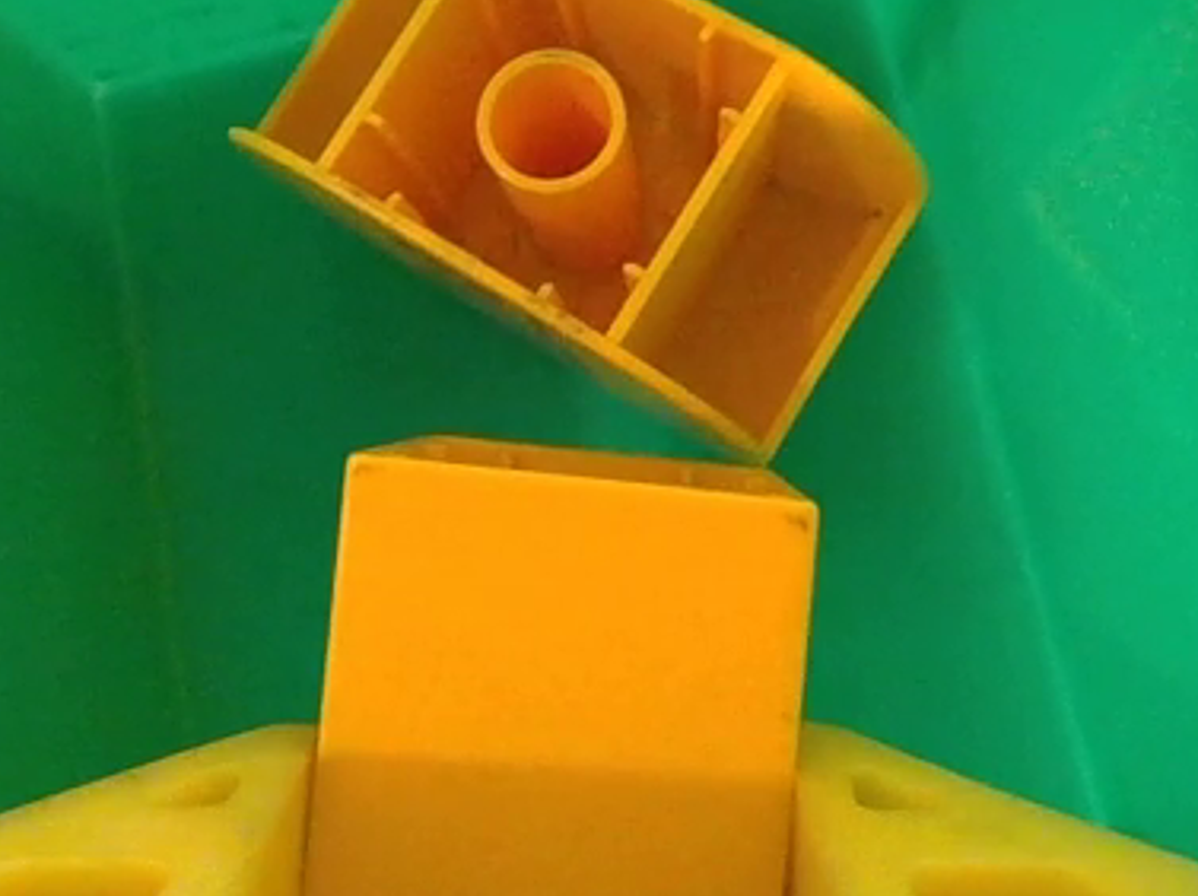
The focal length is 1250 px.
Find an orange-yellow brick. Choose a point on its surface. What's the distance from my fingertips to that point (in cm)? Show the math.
Where the fingertips would meet: at (541, 797), depth ~ 9.3 cm
Orange-yellow brick: at (560, 732), depth ~ 8.0 cm
Ahead = object depth - fingertip depth = 8.0 - 9.3 = -1.3 cm
Right of the fingertips ~ 0.1 cm
Down from the fingertips ~ -0.9 cm
Straight-line distance = sqrt(ahead**2 + right**2 + down**2) = sqrt((-1.3)**2 + 0.1**2 + (-0.9)**2) = 1.6 cm
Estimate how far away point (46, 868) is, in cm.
7.1
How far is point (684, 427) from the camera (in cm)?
14.0
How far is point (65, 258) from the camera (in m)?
0.146
